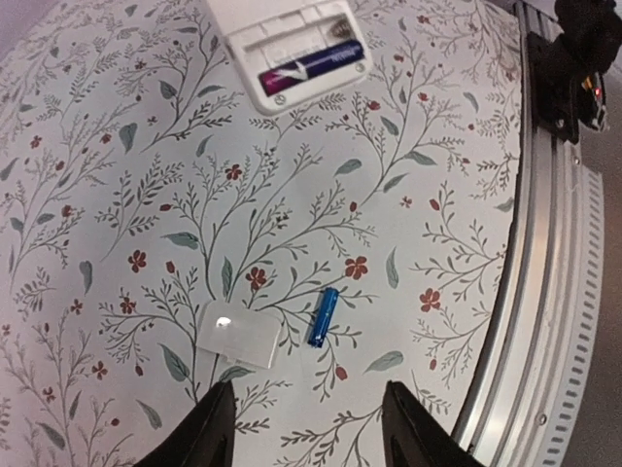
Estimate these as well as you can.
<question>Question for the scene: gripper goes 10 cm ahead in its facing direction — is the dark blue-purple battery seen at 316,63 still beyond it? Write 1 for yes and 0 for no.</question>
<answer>0</answer>
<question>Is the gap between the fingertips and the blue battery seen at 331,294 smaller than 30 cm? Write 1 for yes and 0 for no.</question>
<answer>1</answer>
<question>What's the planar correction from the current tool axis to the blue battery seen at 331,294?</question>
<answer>1.6 cm right / 5.1 cm down</answer>
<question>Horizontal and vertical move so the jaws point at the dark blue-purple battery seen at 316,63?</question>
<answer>0.2 cm right / 9.5 cm up</answer>
